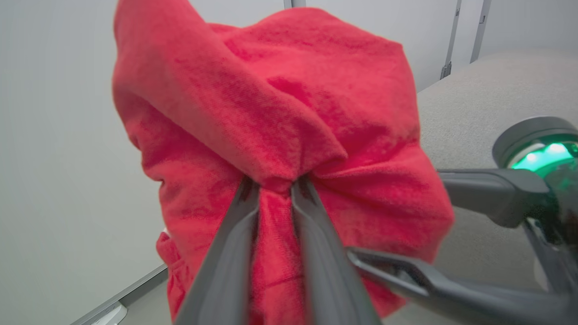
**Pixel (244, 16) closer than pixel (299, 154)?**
No.

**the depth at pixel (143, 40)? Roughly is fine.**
3 inches.

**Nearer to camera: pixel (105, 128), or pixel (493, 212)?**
Pixel (493, 212).

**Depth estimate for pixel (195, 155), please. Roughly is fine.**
4 inches.

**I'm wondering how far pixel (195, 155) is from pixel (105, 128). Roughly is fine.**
19 inches.

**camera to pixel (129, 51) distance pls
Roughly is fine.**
4 inches.

